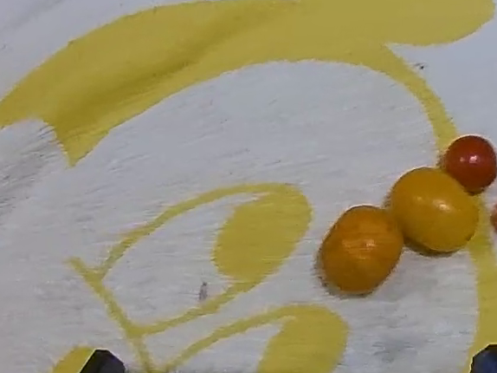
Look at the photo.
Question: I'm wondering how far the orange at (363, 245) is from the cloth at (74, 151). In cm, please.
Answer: About 16.6 centimetres apart.

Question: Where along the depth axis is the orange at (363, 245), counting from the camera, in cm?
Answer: Close to 22.3 centimetres.

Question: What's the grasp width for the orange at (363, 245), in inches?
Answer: About 1.3 inches, judging by the image.

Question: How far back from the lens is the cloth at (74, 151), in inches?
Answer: Close to 10.9 inches.

